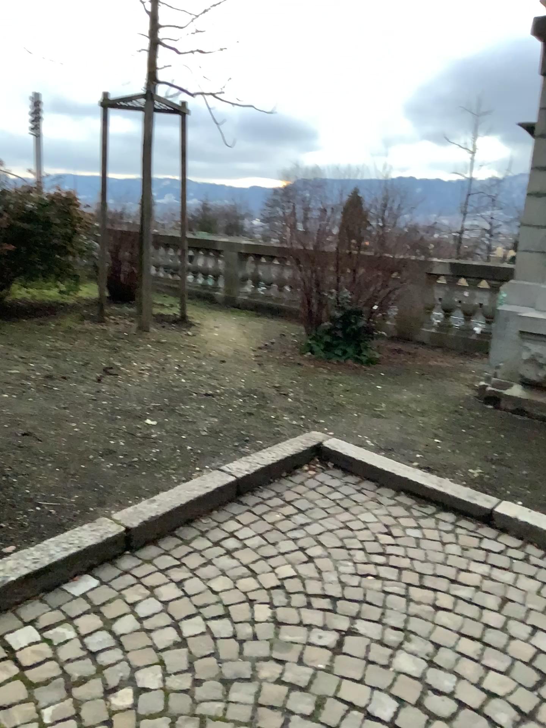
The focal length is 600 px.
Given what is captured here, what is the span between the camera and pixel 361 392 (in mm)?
4676

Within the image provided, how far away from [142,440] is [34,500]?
0.81m

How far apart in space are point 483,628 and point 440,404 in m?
2.42

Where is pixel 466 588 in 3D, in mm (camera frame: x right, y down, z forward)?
(806, 964, 2490)

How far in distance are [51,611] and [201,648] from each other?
1.91 feet

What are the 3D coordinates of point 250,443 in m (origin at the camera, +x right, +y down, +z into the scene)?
(-0.13, 0.53, 3.61)

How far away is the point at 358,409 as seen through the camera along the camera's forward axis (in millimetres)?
4328

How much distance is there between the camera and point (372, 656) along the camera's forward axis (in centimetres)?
208

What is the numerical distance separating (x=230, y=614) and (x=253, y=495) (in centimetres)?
96

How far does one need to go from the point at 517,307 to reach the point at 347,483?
2.27m

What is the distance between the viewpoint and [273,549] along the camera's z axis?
8.88 ft

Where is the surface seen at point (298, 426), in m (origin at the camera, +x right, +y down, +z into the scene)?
(0.17, 0.46, 3.94)

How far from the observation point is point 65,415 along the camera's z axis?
146 inches

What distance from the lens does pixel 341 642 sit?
214 centimetres

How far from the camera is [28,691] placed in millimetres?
1844

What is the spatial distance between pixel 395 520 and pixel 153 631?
136 cm

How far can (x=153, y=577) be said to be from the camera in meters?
2.44

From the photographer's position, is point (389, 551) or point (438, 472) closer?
point (389, 551)

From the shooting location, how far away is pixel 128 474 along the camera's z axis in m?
3.09
